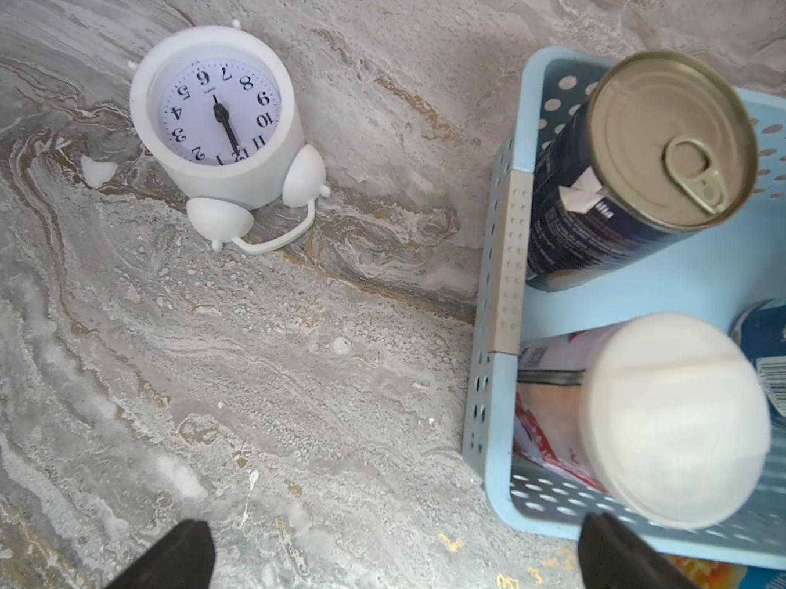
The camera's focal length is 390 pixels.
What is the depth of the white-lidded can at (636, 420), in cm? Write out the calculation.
Actual size ≈ 6.3 cm
Opposite edges: (601, 489), (689, 316)
Apparent size = √((689 − 601)² + (489 − 316)²) = 194 px
Distance = focal length × actual size ÷ apparent size = 390 × 6.3 ÷ 194 = 12.7 cm
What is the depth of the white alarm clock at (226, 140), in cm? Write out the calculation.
Actual size ≈ 7.6 cm
Opposite edges: (170, 174), (294, 100)
Apparent size = √((294 − 170)² + (174 − 100)²) = 144 px
Distance = focal length × actual size ÷ apparent size = 390 × 7.6 ÷ 144 = 20.6 cm
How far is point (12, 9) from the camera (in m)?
0.248
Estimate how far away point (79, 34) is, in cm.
25.0
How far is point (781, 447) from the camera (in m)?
0.259
